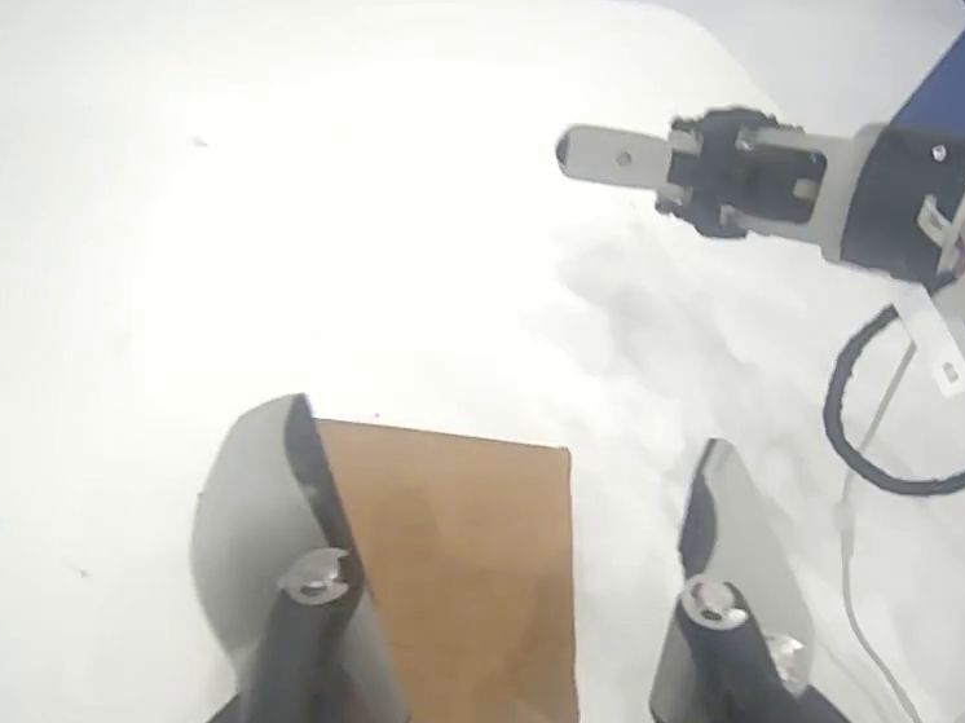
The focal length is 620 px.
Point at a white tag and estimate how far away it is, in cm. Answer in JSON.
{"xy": [917, 313], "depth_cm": 19.7}
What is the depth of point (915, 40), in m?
2.768
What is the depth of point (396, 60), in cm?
41.0
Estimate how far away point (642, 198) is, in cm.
41.6
